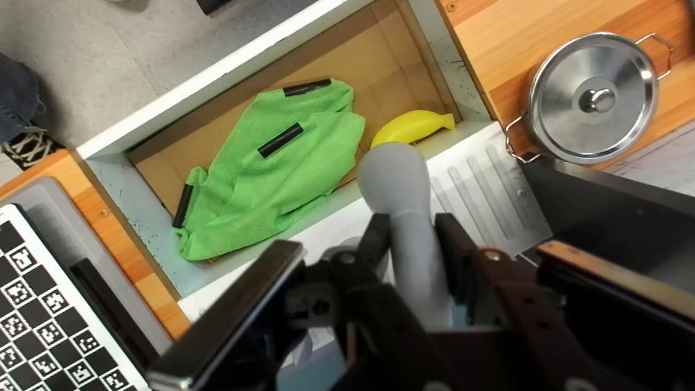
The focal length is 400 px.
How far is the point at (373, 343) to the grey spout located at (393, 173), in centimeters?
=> 10.9 cm.
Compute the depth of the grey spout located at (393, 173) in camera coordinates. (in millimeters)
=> 187 mm.
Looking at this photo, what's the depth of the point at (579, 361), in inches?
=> 3.0 in.
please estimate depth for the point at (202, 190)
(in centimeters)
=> 42.8 cm.
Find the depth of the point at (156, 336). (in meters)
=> 0.355 m.
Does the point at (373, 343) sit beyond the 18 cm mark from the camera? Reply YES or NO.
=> NO.
